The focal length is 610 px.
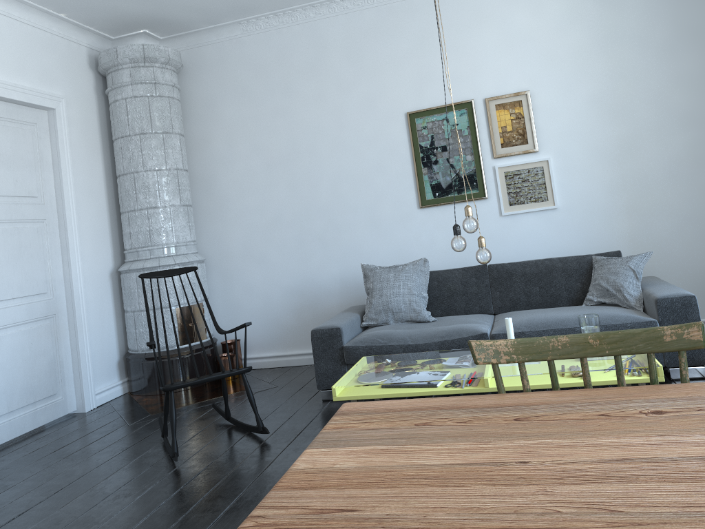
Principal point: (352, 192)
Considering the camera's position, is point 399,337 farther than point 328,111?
No

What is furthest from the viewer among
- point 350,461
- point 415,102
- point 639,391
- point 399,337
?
point 415,102

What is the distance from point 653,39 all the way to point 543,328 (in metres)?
2.49

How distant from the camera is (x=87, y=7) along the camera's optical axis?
4756mm

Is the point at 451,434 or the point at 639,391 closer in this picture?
the point at 451,434

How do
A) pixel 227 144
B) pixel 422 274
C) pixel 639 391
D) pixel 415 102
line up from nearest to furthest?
pixel 639 391 < pixel 422 274 < pixel 415 102 < pixel 227 144

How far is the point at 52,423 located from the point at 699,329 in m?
4.54

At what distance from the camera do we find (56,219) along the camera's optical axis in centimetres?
470

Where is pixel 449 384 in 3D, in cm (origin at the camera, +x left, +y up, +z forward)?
(-43, -86, 272)

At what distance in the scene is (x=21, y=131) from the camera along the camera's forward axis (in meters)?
4.49

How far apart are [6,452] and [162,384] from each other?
1.35 meters

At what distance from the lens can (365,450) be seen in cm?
105

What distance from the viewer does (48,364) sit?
4.42m

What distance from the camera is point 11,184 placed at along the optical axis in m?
4.33

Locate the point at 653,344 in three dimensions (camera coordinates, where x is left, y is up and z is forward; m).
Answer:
(-0.61, -0.31, 1.24)

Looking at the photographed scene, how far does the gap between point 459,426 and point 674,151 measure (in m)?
4.20

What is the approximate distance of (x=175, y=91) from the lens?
5.34m

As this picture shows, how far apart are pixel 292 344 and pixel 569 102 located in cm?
307

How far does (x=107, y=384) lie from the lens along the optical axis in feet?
16.1

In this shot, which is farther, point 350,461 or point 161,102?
point 161,102

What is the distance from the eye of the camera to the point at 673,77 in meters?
4.60

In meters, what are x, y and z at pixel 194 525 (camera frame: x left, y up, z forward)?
(0.64, -1.35, 2.45)

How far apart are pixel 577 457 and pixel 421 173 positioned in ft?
13.7
